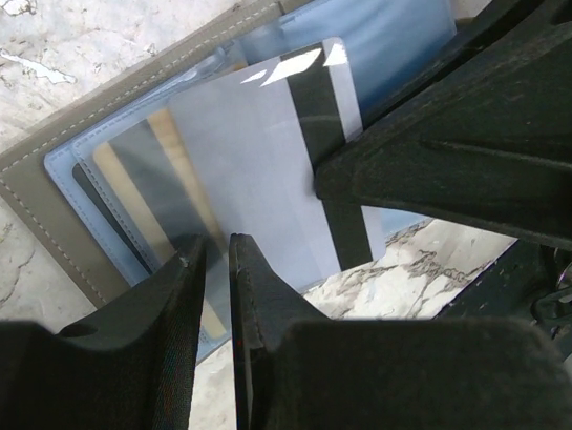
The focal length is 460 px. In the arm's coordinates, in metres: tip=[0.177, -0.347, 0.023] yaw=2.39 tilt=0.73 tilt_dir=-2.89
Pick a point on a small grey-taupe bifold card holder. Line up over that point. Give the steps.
Small grey-taupe bifold card holder: pixel (369, 1)
Spot straight below the gripper: (213, 239)
Error right in the picture: about 0.051 m
Error up in the picture: about 0.077 m
Picture right, in the arm's axes = (cos(yaw), sin(yaw)) = (cos(2.39), sin(2.39)) = (-0.731, 0.683)
Picture up, in the arm's axes = (-sin(yaw), cos(yaw)) = (-0.683, -0.731)
Move = error right * picture right + error up * picture up = 0.051 * (-0.731, 0.683) + 0.077 * (-0.683, -0.731) = (-0.090, -0.021) m
Goal = tip + move = (0.177, -0.347) + (-0.090, -0.021) = (0.087, -0.368) m
Distance to move = sqrt((-0.090)^2 + (-0.021)^2) = 0.092 m
Already lined up (within 0.02 m)? 0.092 >= 0.02, so no
